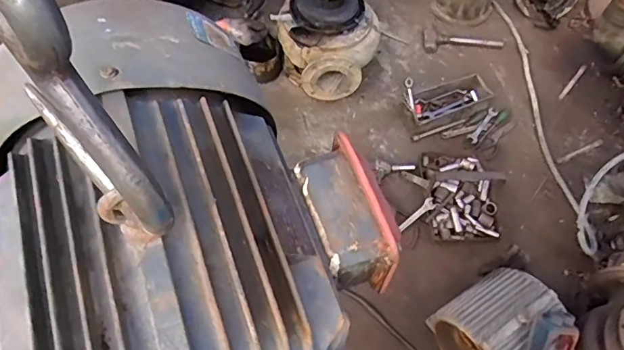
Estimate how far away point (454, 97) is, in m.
1.661
